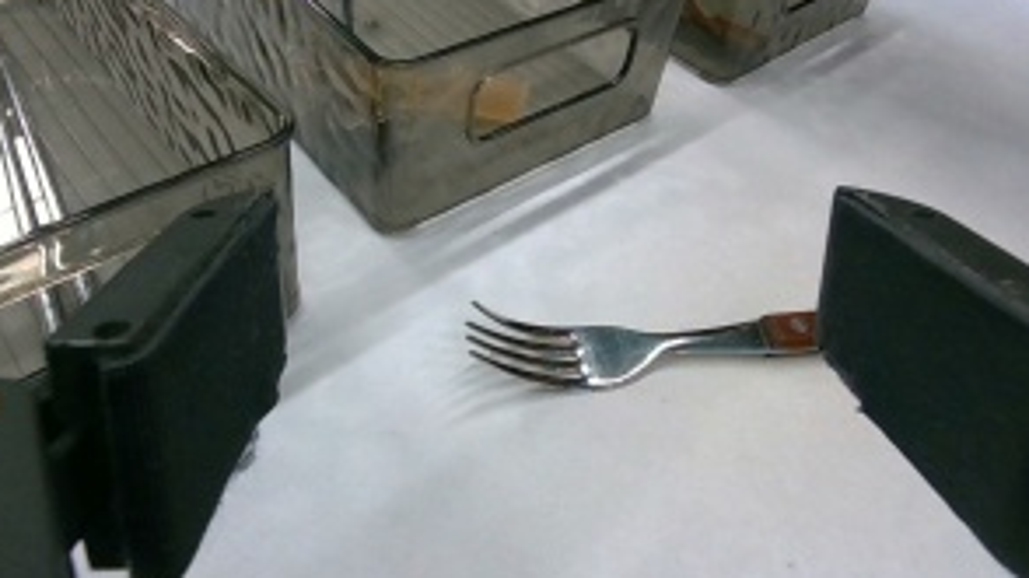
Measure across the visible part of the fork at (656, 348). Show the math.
True size ≈ 10.9 cm
Opposite edges: (473, 343), (795, 353)
Apparent size = √((795 − 473)² + (353 − 343)²) = 322 px
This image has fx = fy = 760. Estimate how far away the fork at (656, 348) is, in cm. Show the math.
Depth = focal length × true size / apparent size = 760 × 10.9 / 322 = 25.7 cm
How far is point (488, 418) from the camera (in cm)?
23.0
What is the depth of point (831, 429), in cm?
23.8
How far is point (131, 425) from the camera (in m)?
0.063
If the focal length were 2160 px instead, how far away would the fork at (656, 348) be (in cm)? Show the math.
Depth = focal length × true size / apparent size = 2160 × 10.9 / 322 = 73.1 cm
